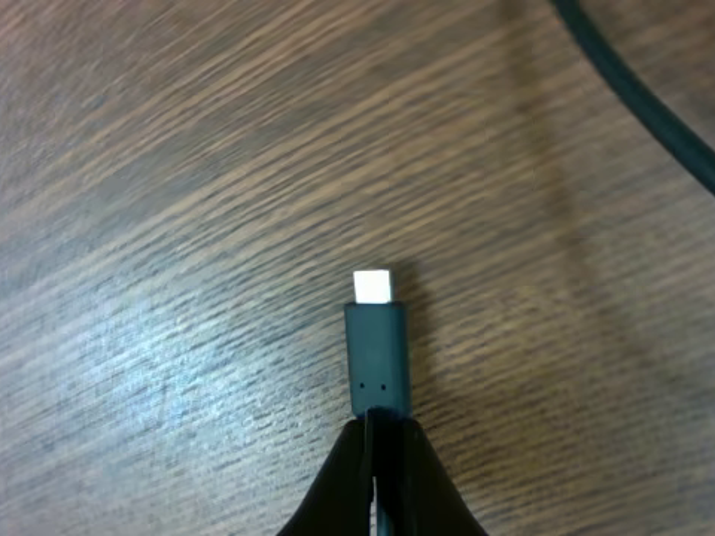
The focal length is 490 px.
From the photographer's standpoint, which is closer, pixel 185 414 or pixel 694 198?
pixel 694 198

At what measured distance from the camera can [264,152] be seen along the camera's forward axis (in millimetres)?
107

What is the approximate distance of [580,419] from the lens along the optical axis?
91 mm

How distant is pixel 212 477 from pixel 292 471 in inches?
0.78

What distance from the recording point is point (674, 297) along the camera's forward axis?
86mm

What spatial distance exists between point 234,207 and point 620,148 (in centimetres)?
8.0

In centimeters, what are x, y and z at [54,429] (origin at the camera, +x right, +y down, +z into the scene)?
(-7.4, 4.0, 12.2)

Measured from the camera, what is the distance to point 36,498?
12.4 cm

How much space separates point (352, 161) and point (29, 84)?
3.38 inches

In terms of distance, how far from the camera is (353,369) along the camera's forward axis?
94 mm

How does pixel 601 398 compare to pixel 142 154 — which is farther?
pixel 142 154

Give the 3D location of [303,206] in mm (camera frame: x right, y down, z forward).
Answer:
(-11, -13, 105)

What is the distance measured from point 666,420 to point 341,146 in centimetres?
8.3

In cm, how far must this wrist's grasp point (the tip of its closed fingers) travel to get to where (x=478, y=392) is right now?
2.2

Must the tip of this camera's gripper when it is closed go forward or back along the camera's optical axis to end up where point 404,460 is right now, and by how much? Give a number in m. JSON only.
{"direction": "back", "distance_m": 0.020}

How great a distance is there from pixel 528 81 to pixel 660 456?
0.249 ft

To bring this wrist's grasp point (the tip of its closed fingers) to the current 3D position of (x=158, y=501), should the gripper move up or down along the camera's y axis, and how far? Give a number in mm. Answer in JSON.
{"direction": "down", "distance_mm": 20}

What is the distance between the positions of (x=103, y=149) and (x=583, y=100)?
107 mm

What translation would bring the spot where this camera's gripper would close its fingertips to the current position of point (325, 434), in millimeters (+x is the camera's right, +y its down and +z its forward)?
(-12, 1, 9)

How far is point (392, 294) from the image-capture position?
9.5cm

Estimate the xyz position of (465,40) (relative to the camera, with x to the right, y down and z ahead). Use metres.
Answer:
(0.022, -0.046, 0.095)

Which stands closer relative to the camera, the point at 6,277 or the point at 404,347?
the point at 404,347

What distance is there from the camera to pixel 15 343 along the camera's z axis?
0.125 m

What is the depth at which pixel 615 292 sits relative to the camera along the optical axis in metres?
0.089

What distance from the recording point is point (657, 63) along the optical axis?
0.283 ft
